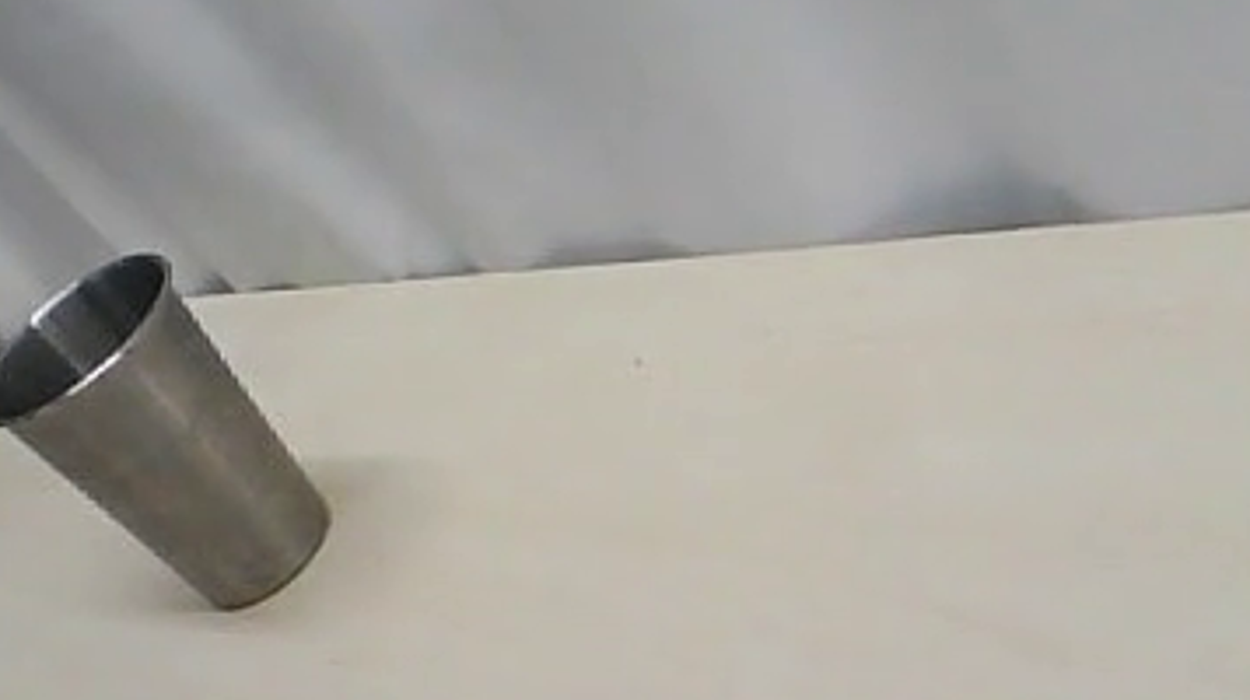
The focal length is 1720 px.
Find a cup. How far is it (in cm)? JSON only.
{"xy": [120, 393], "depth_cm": 61.4}
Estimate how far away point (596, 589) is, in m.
0.57
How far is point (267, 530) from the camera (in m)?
0.66
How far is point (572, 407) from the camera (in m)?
0.65
